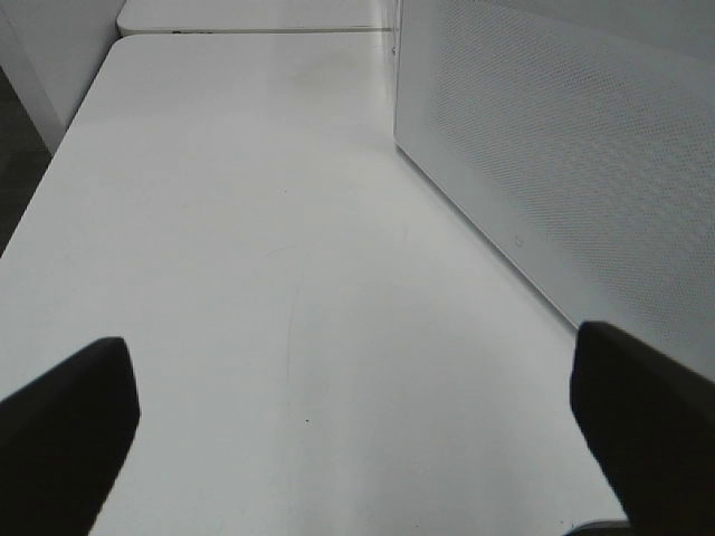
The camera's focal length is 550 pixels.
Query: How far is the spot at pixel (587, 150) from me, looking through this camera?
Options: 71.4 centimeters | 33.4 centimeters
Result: 33.4 centimeters
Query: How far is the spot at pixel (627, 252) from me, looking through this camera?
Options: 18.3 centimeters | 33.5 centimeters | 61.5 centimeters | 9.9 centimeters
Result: 33.5 centimeters
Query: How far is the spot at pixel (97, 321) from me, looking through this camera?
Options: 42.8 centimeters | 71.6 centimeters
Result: 42.8 centimeters
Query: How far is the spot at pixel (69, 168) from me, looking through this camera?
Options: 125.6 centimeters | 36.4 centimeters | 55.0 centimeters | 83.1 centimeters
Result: 55.0 centimeters
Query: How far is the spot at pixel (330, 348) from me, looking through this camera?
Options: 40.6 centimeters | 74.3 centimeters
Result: 40.6 centimeters
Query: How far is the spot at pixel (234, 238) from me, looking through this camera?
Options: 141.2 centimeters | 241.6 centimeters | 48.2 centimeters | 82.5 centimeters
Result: 48.2 centimeters
